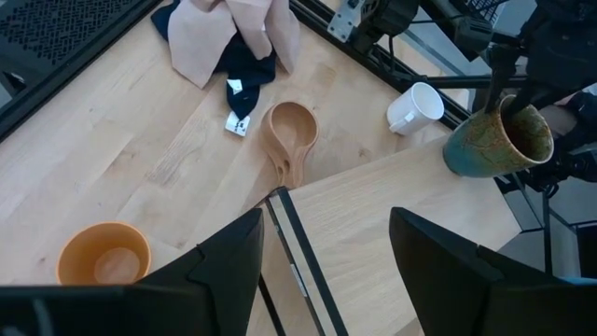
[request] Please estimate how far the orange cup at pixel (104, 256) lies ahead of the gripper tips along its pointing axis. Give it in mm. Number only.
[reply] 212
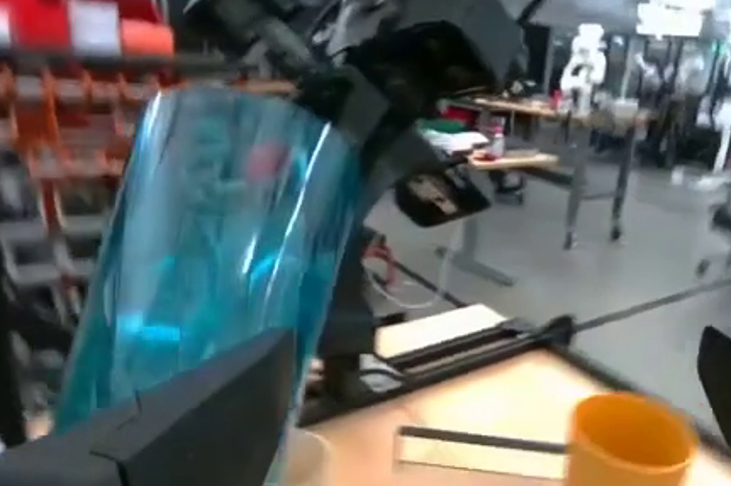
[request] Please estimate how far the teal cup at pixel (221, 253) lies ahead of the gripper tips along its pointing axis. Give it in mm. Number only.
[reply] 71
